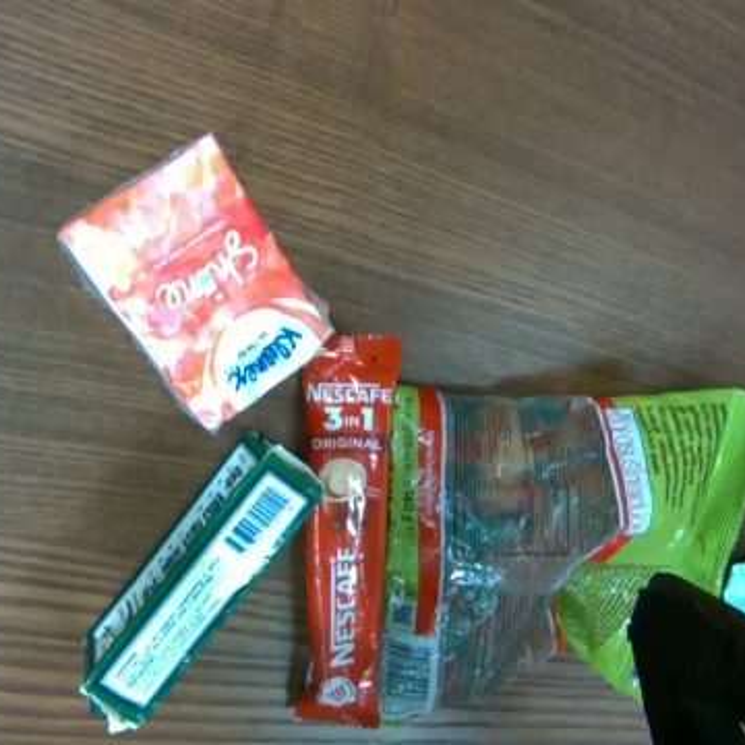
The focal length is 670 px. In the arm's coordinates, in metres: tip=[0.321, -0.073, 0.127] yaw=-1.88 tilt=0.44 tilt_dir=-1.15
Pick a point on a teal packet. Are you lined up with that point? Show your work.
Teal packet: at (253, 505)
Where the gripper would land: (162, 406)
Offset right in the picture ≈ 0.023 m
Offset up in the picture ≈ -0.026 m
Picture right, in the arm's axes = (cos(yaw), sin(yaw)) = (cos(-1.88), sin(-1.88)) = (-0.304, -0.953)
Picture up, in the arm's axes = (-sin(yaw), cos(yaw)) = (0.953, -0.304)
Move = offset right · picture right + offset up · picture up = 0.023 · (-0.304, -0.953) + (-0.026) · (0.953, -0.304) = (-0.032, -0.014) m
New position = tip + move = (0.321, -0.073) + (-0.032, -0.014) = (0.289, -0.087) m
Length of the move = √((-0.032)² + (-0.014)²) = 0.035 m
Lined up (within 0.02 m)? 0.035 ≥ 0.02, so no
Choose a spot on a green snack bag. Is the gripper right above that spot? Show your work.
Green snack bag: at (690, 437)
Where the gripper would land: (162, 406)
Offset right in the picture ≈ 0.196 m
Offset up in the picture ≈ -0.016 m
Picture right, in the arm's axes = (cos(yaw), sin(yaw)) = (cos(-1.88), sin(-1.88)) = (-0.304, -0.953)
Picture up, in the arm's axes = (-sin(yaw), cos(yaw)) = (0.953, -0.304)
Move = offset right · picture right + offset up · picture up = 0.196 · (-0.304, -0.953) + (-0.016) · (0.953, -0.304) = (-0.075, -0.182) m
New position = tip + move = (0.321, -0.073) + (-0.075, -0.182) = (0.246, -0.255) m
Length of the move = √((-0.075)² + (-0.182)²) = 0.197 m
Lined up (within 0.02 m)? 0.197 ≥ 0.02, so no
